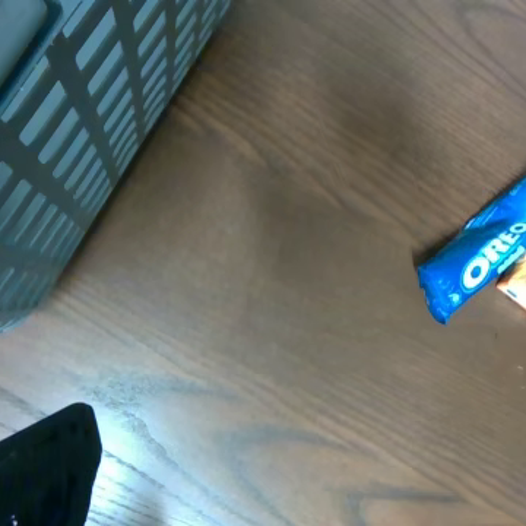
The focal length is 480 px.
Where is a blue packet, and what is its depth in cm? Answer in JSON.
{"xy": [501, 231], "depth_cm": 41.4}
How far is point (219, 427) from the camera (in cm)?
37.2
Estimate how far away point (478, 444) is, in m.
0.422
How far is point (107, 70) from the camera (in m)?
0.211
